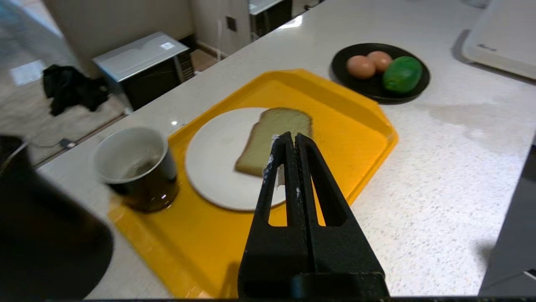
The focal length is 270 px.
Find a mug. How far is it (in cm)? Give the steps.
Pixel: (132, 160)
Endpoints: (122, 130), (150, 211)
Apparent size = sqrt((150 - 122)**2 + (211 - 130)**2) = 86 px
Physical size ~ 11.7 cm
Depth = focal length * physical size / apparent size = 270 * 11.7 / 86 = 36.7 cm
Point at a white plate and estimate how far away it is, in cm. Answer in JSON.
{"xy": [229, 188], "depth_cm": 40.5}
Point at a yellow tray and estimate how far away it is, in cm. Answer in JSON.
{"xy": [186, 238], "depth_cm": 36.4}
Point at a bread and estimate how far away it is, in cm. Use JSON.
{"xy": [282, 120], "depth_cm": 46.2}
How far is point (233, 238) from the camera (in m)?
0.363
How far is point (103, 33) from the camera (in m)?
1.628
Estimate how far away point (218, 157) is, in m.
0.443
